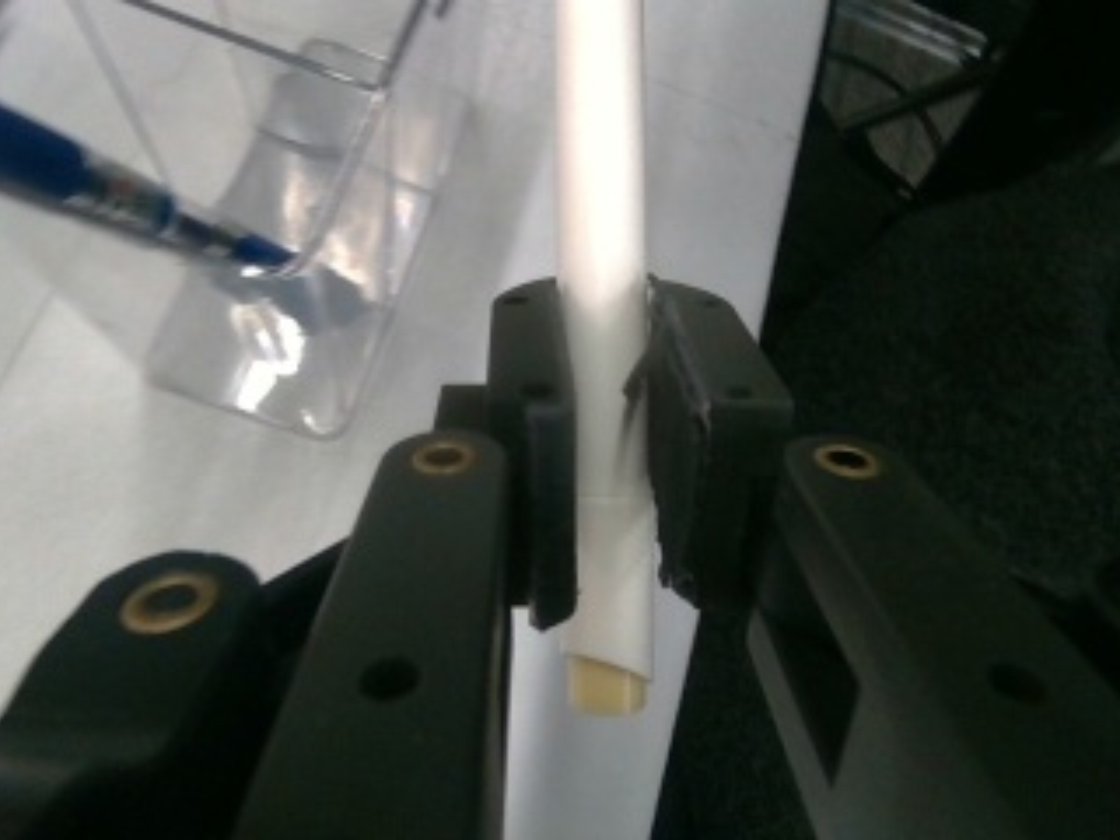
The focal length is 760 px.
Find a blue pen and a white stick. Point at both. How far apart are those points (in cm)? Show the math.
Blue pen: at (5, 148), depth ≈ 11.3 cm
White stick: at (600, 138), depth ≈ 9.2 cm
Gap in the image plane ≈ 8.8 cm
Depth gap = 11.3 - 9.2 = 2.1 cm
Total distance = √(gap in the image plane² + depth gap²) = √(8.8² + 2.1²) = 9.0 cm
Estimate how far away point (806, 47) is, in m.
0.28
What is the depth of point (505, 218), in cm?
23.9
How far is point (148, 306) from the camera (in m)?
0.19
